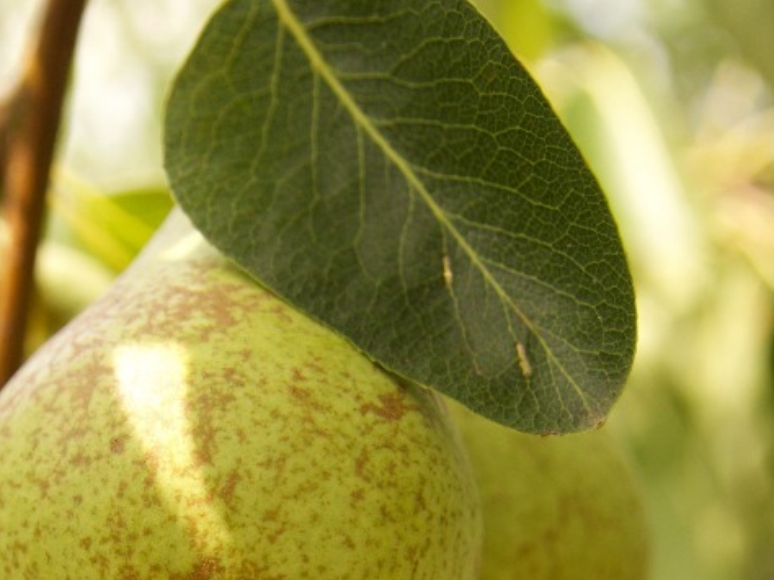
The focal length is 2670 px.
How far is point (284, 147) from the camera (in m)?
0.307
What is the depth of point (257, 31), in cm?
31.1
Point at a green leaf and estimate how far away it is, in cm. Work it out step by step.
Location: (405, 188)
Opposite edges: (221, 8), (616, 392)
Apparent span = √((616 − 221)² + (392 − 8)²) = 551 px
Real span ≈ 6.2 cm
Depth = focal length × real span / apparent span = 2670 × 6.2 / 551 = 30.0 cm
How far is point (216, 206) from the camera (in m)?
0.303
